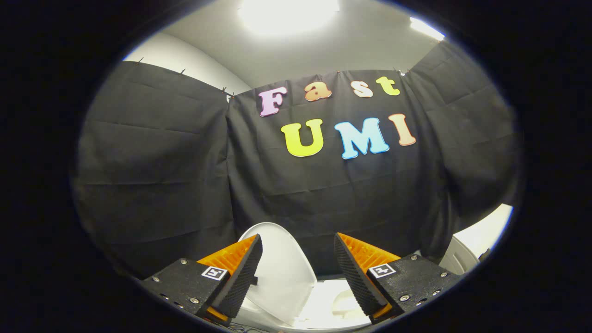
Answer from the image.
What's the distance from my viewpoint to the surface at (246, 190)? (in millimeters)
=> about 1054 millimeters
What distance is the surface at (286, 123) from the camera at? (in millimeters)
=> about 1168 millimeters
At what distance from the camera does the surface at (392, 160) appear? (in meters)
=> about 0.960 meters
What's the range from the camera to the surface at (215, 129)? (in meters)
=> about 1.043 meters
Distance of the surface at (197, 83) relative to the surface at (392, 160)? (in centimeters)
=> about 178.8 centimeters
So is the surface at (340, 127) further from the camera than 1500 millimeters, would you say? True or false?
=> false
